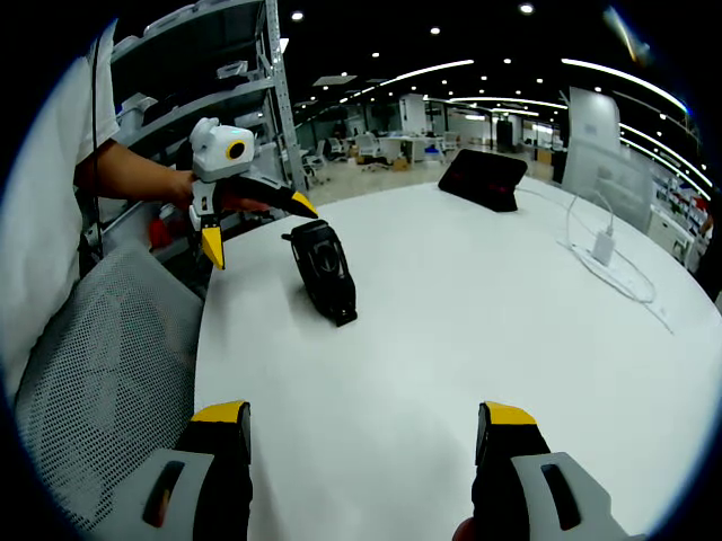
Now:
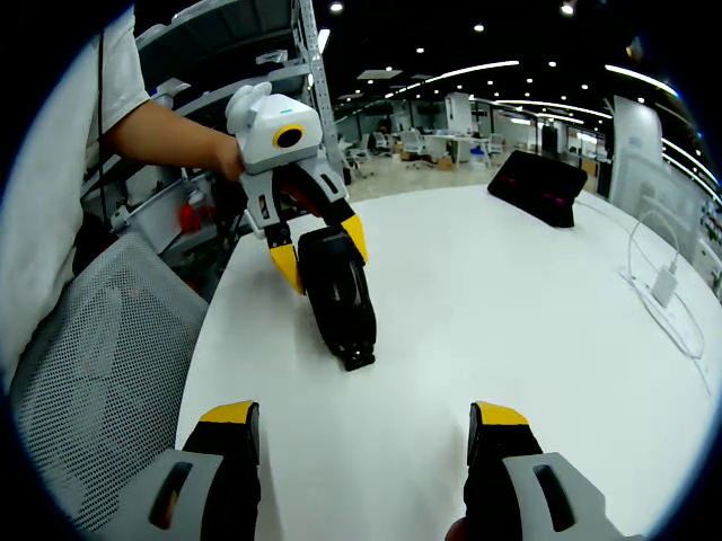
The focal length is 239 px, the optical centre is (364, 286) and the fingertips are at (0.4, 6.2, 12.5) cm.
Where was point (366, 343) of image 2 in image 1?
[350, 303]
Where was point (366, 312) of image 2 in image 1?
[348, 280]
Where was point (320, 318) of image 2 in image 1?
[314, 288]
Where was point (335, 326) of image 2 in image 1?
[326, 292]
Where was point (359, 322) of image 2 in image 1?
[344, 288]
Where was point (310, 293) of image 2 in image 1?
[302, 271]
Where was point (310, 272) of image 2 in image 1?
[303, 253]
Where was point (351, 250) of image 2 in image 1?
[333, 235]
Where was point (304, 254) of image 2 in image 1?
[297, 242]
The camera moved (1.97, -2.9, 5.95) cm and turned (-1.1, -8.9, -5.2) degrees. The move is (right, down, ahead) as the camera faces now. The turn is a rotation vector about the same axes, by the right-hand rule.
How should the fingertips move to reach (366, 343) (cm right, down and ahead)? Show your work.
Match in image 1: (350, 303)
Lens distortion: small
Corrected for the turn = (350, 303) rotated by (1.1, 8.9, 5.2) degrees = (386, 299)
Disparity in y = 299 - 343 = -44 px
Pixels from centre = 299 - 286 = 13 px
Depth = (focal length × move down - pixels from centre × move ahead) / disparity = (239 × (-2.9) - 13 × 5.95) / (-44) = (-693.1 - 77.35) / (-44) = -770.45 / (-44) = 17.5 cm
Right of the camera = (x - centre x) × depth / focal length = (366 - 364) × 17.5 / 239 = 0.1 cm
Down from the camera = (y - centre y) × depth / focal length = (343 - 286) × 17.5 / 239 = 4.2 cm
Offset = (right, down, depth) - fingertips = (0.1, 4.2, 17.5) - (0.4, 6.2, 12.5) = (-0.3, -2.0, 5.0) cm
Is that point where the fingertips would close? no
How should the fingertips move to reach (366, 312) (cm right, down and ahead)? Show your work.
Match in image 1: (348, 280)
Lens distortion: small
Corrected for the turn = (348, 280) rotated by (1.1, 8.9, 5.2) degrees = (386, 276)
Disparity in y = 276 - 312 = -36 px
Pixels from centre = 276 - 286 = -10 px
Depth = (focal length × move down - pixels from centre × move ahead) / disparity = (239 × (-2.9) - (-10) × 5.95) / (-36) = (-693.1 - (-59.5)) / (-36) = -633.6 / (-36) = 17.6 cm
Right of the camera = (x - centre x) × depth / focal length = (366 - 364) × 17.6 / 239 = 0.1 cm
Down from the camera = (y - centre y) × depth / focal length = (312 - 286) × 17.6 / 239 = 1.9 cm
Offset = (right, down, depth) - fingertips = (0.1, 1.9, 17.6) - (0.4, 6.2, 12.5) = (-0.3, -4.3, 5.1) cm
Is that point where the fingertips would close? no
